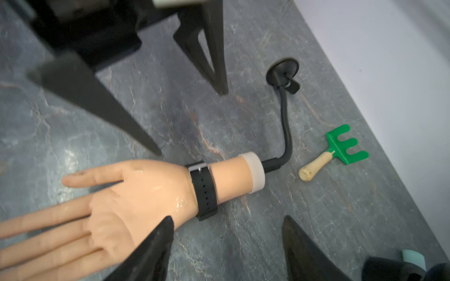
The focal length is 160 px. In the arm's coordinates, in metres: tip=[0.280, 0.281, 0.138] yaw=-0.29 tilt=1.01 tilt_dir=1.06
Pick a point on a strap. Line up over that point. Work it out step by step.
Strap: at (199, 171)
Spot straight below the gripper: (195, 228)
Gap right in the image ≈ -0.009 m (measured in the arm's xy plane; from this camera angle, the point appears right of the landing spot)
Gap up in the image ≈ 0.052 m
Image right, in the arm's axes = (cos(yaw), sin(yaw)) = (cos(-0.29), sin(-0.29)) = (0.958, -0.286)
Image up, in the arm's axes = (-sin(yaw), cos(yaw)) = (0.286, 0.958)
Move = gap right × image right + gap up × image up = -0.009 × (0.958, -0.286) + 0.052 × (0.286, 0.958) = (0.006, 0.052) m
Goal = tip + move = (0.280, 0.281) + (0.006, 0.052) = (0.286, 0.333) m
Distance to move = √(0.006² + 0.052²) = 0.052 m
Lined up before the move (within 0.02 m)? 0.052 ≥ 0.02, so no
